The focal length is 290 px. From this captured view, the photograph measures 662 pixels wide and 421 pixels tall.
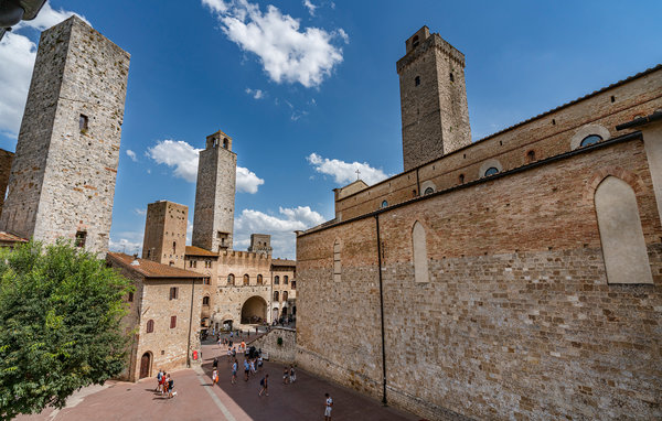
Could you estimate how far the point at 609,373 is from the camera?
6.32 metres

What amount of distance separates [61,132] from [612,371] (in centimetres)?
1861

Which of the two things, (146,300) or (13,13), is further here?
(146,300)

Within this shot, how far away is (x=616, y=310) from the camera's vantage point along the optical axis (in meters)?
6.34

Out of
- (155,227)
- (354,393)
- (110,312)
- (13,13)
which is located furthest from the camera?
(155,227)

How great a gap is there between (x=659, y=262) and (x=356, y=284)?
10240 mm

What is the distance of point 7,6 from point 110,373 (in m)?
11.4

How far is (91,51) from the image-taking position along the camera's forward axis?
12656 millimetres

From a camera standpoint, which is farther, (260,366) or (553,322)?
(260,366)

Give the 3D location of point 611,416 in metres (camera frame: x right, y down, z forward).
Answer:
(6.00, 4.40, 6.20)

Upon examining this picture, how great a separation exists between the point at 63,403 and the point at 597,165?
1568 centimetres

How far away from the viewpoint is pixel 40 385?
7668 millimetres

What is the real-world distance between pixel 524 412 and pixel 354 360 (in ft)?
24.9

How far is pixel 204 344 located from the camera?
27.6m

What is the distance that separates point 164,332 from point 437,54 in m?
29.0

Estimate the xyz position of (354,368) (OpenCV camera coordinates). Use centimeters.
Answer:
(112, 749, 1372)

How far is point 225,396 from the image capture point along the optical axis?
14.8m

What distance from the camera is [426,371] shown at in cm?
1030

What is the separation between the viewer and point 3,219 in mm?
11320

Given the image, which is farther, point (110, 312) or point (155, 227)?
point (155, 227)

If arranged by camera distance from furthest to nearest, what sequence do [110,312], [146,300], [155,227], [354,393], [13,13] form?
[155,227], [146,300], [354,393], [110,312], [13,13]

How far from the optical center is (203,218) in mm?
36781

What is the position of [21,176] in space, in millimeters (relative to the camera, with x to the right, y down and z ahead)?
(-12111, -1317, 11344)
